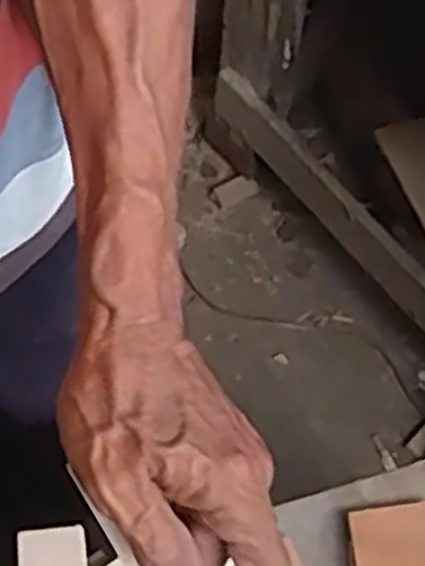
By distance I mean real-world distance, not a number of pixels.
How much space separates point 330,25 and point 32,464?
2.543ft

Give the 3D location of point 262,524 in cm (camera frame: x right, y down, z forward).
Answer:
(1.9, 9.1, 33.1)

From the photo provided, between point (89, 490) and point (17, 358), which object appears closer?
point (89, 490)

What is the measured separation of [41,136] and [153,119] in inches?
5.72

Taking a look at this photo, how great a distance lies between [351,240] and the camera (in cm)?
120.2

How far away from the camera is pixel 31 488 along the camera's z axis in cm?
111.4

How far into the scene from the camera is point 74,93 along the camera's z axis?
350 millimetres

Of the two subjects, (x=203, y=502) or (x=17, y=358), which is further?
(x=17, y=358)

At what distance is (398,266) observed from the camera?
1.143 metres

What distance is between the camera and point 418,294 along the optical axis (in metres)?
1.134

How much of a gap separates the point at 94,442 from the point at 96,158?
0.106 metres

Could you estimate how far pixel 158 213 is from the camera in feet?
1.141

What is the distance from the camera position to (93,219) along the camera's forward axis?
13.61 inches

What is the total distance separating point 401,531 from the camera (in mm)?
561

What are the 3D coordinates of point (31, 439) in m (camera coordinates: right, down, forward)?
(-0.230, 0.197, 1.116)

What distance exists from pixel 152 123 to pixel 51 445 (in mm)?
831

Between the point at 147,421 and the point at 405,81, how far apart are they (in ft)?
3.712

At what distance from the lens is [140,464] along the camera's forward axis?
319 mm

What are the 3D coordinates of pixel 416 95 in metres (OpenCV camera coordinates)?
(0.288, -0.261, 1.362)

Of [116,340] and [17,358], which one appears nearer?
[116,340]
